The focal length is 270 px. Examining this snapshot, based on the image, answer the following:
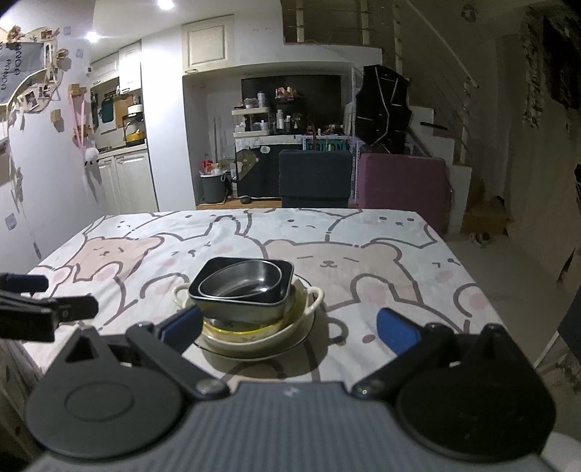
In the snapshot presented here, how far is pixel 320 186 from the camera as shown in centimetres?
140.5

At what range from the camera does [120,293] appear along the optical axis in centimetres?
47.7

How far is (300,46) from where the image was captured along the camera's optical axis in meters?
1.699

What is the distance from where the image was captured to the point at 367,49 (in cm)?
165.9

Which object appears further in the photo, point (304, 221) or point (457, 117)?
point (457, 117)

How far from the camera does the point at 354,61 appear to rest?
1.727 meters

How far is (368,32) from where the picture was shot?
1.600 m

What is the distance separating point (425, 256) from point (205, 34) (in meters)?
2.331

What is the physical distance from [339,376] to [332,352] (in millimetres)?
43

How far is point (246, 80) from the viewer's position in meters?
2.215

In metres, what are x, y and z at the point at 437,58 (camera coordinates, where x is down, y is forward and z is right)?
(-1.622, 1.645, 1.257)

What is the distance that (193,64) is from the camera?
1.789 metres

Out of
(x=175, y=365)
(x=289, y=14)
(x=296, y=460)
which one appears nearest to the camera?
(x=296, y=460)

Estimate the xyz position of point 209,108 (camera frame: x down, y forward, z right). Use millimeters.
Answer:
(-1402, 2395, -823)

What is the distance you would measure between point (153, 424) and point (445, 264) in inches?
24.24

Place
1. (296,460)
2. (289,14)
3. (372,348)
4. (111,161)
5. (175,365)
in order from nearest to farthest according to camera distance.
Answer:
1. (296,460)
2. (175,365)
3. (372,348)
4. (289,14)
5. (111,161)

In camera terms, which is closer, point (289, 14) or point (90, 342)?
point (90, 342)

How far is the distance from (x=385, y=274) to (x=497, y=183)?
117.06 inches

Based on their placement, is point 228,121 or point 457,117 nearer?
point 457,117

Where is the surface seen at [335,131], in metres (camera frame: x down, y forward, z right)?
(-1.038, 2.260, 0.400)

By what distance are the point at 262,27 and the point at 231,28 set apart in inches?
10.00

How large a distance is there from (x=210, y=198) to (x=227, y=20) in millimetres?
1652

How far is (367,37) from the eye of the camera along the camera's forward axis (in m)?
1.631
